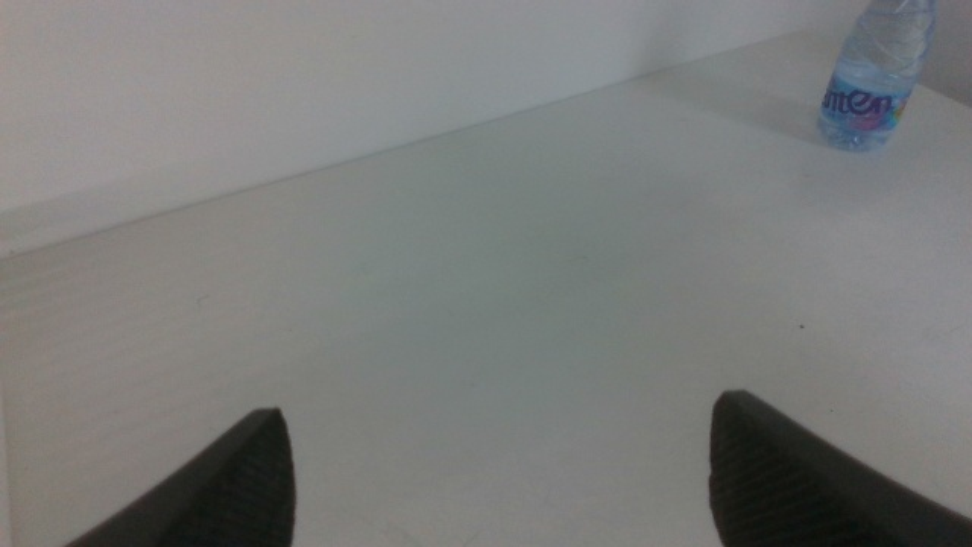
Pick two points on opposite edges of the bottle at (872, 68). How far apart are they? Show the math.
Actual span ≈ 6.3 cm
Edge pixels: (840, 57), (914, 84)
Span in pixels = √((914 − 840)² + (84 − 57)²) = 79 px
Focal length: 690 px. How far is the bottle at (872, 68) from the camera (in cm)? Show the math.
Depth = focal length × actual span / span in pixels = 690 × 6.3 / 79 = 55.0 cm
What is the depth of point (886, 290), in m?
0.484
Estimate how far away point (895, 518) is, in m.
0.077
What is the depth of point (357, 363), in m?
0.459
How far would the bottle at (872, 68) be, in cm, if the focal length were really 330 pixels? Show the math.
Depth = focal length × actual span / span in pixels = 330 × 6.3 / 79 = 26.3 cm
